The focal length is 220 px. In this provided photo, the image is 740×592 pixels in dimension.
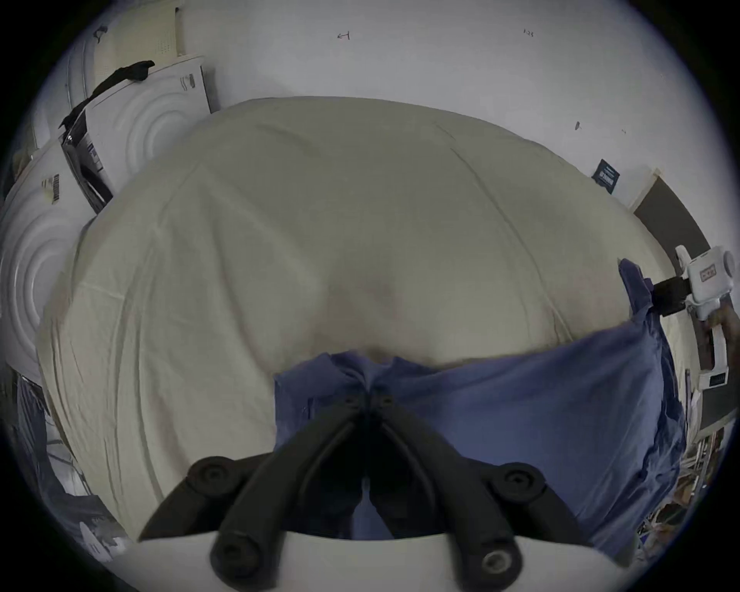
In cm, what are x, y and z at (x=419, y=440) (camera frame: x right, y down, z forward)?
(1.7, 4.9, 6.4)

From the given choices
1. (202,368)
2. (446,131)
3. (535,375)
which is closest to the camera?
(202,368)

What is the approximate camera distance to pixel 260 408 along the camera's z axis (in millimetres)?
109

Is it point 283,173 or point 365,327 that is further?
point 283,173

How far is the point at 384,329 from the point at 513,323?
0.10m

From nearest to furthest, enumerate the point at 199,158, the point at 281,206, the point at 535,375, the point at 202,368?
1. the point at 202,368
2. the point at 535,375
3. the point at 281,206
4. the point at 199,158

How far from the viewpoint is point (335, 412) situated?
8.2 centimetres

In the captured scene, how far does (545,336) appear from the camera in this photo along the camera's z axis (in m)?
0.14

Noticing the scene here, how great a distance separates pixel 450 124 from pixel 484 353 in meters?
0.58

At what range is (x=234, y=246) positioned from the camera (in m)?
0.17

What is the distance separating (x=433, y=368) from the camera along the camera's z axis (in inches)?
5.13

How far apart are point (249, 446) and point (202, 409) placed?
4.1cm

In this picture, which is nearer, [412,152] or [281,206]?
[281,206]

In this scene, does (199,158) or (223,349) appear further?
(199,158)

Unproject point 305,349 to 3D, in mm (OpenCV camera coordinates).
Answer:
(-40, 32, 129)

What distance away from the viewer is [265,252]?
16.3 centimetres

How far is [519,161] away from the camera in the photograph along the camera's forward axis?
0.35m

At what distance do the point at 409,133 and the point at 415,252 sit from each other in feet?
1.02

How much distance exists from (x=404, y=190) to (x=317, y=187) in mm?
95

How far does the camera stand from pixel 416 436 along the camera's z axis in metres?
0.07

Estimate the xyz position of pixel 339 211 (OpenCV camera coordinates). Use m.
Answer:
(-0.029, -0.080, 0.192)

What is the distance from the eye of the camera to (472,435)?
0.13 metres

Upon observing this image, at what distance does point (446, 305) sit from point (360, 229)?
95mm
